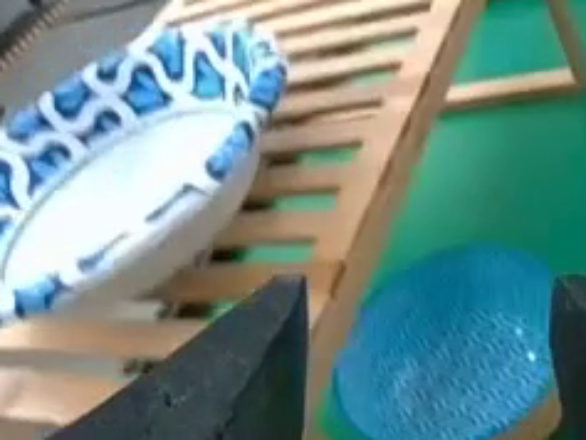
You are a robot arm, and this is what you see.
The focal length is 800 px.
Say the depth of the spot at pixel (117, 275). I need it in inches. 11.3 inches
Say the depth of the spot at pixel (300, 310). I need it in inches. 3.9 inches
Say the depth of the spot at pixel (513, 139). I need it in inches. 22.6 inches
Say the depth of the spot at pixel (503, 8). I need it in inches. 28.4 inches
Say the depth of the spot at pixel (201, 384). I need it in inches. 3.0 inches
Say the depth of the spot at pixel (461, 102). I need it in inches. 24.8 inches
